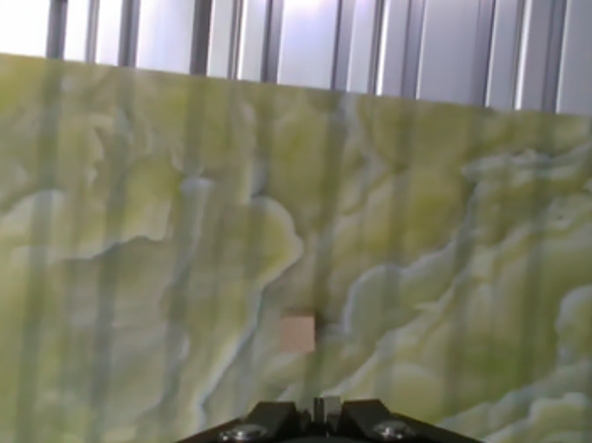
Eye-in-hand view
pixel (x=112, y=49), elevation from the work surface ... 0.0 cm
